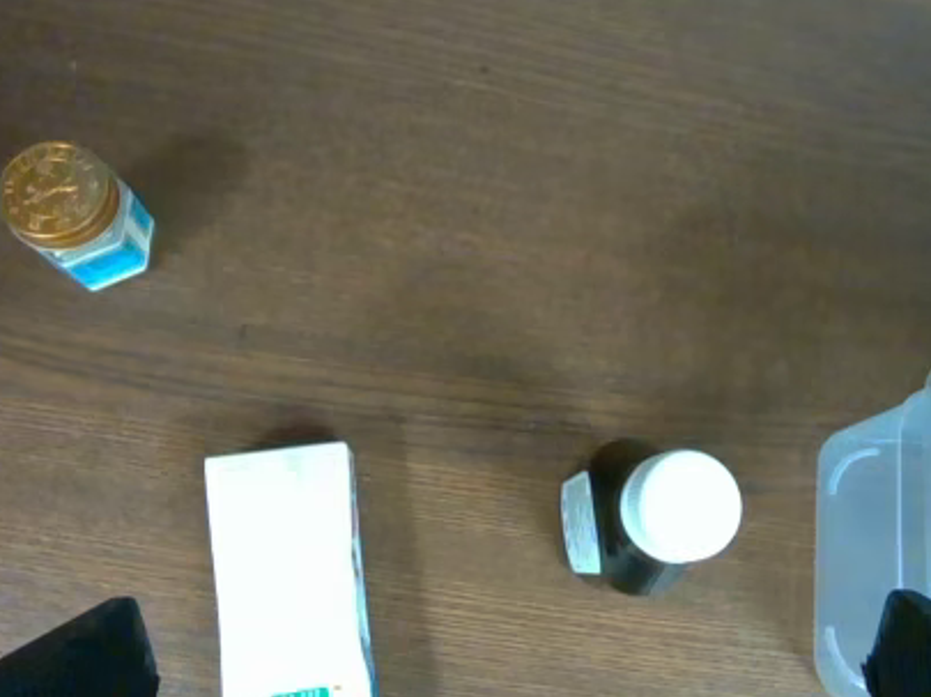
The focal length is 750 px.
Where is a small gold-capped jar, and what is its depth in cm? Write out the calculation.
Pixel: (70, 212)
Opposite edges: (43, 257), (114, 169)
Size in the image = √((114 − 43)² + (257 − 169)²) = 113 px
Actual size ≈ 4.1 cm
Distance from the camera = focal length × actual size ÷ size in the image = 750 × 4.1 ÷ 113 = 27.2 cm
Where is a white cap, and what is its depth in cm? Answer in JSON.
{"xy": [667, 516], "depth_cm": 20.0}
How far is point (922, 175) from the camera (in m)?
0.37
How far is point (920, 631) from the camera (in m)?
0.09
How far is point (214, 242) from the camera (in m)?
0.32
